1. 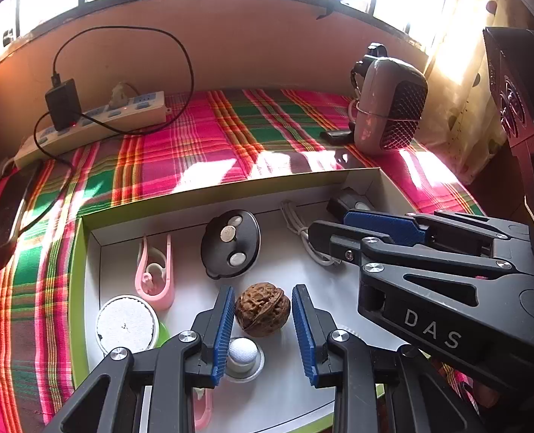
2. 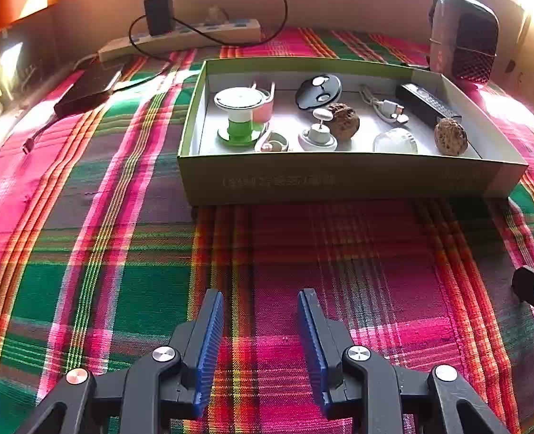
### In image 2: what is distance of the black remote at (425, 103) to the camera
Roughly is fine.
216 millimeters

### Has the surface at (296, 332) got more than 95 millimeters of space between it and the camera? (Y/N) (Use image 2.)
Y

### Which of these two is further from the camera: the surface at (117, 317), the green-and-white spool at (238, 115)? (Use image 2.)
the green-and-white spool at (238, 115)

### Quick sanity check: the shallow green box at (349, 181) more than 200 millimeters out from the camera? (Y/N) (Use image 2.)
N

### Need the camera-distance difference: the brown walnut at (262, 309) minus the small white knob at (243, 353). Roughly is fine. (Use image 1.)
22 millimeters

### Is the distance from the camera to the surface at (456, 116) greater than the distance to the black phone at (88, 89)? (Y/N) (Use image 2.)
N

